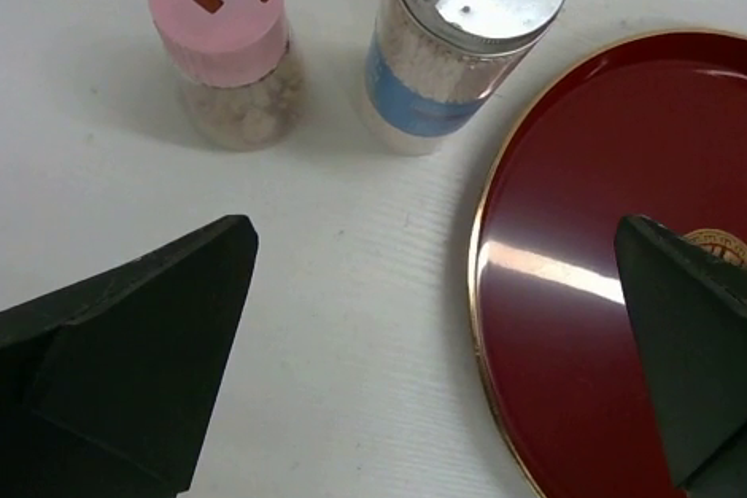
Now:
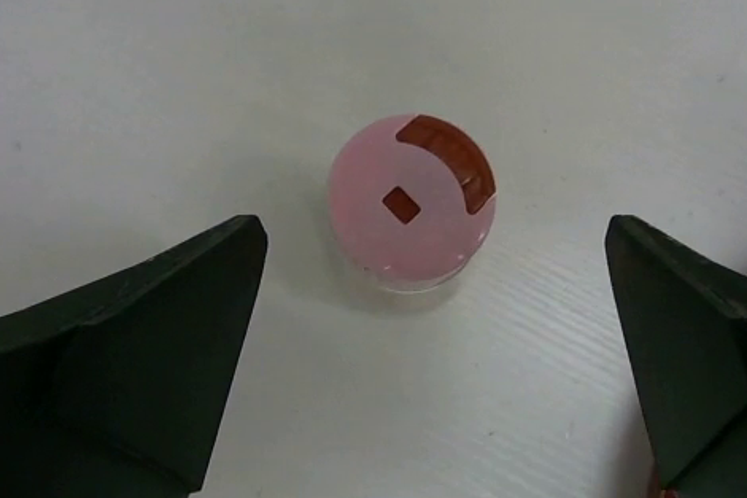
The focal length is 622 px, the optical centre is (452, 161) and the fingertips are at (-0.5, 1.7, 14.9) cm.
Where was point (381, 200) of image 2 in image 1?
out of view
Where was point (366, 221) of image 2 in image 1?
[181, 16]
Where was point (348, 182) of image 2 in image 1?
out of view
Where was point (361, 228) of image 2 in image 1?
[179, 21]
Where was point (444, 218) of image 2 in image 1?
[243, 7]
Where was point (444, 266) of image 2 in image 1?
[251, 43]
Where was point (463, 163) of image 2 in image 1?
out of view
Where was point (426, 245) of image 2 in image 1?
[233, 28]
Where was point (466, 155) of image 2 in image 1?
out of view
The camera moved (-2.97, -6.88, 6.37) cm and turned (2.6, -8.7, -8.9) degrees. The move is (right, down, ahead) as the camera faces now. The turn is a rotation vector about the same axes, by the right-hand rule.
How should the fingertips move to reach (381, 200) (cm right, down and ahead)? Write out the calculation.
Match in image 1: out of view, so can't triangulate
Depth by eye ~ 16.9 cm
Right of the camera = (x - centre x) * depth / focal length = (381 - 452) * 16.9 / 622 = -1.9 cm
Down from the camera = (y - centre y) * depth / focal length = (200 - 161) * 16.9 / 622 = 1.1 cm
From the fingertips = (right, down, depth) - fingertips = (-1.9, 1.1, 16.9) - (-0.5, 1.7, 14.9) = (-1.4, -0.6, 2.0) cm
Between the fingers? no
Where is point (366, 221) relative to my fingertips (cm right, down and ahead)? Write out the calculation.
Match in image 1: (181, 16)
Lens distortion: small
Without the rotation = (181, 16) rotated by (-2.6, 8.7, 8.9) degrees = (311, 21)
Disparity in y = 21 - 221 = -200 px
Pixels from centre = 21 - 161 = -140 px
Depth = (focal length * move down - pixels from centre * move ahead) / disparity = (622 * (-6.88) - (-140) * 6.37) / (-200) = (-4279.36 - (-891.8)) / (-200) = -3387.56 / (-200) = 16.9 cm
Right of the camera = (x - centre x) * depth / focal length = (366 - 452) * 16.9 / 622 = -2.3 cm
Down from the camera = (y - centre y) * depth / focal length = (221 - 161) * 16.9 / 622 = 1.6 cm
From the fingertips = (right, down, depth) - fingertips = (-2.3, 1.6, 16.9) - (-0.5, 1.7, 14.9) = (-1.8, -0.1, 2.0) cm
Between the fingers? maybe
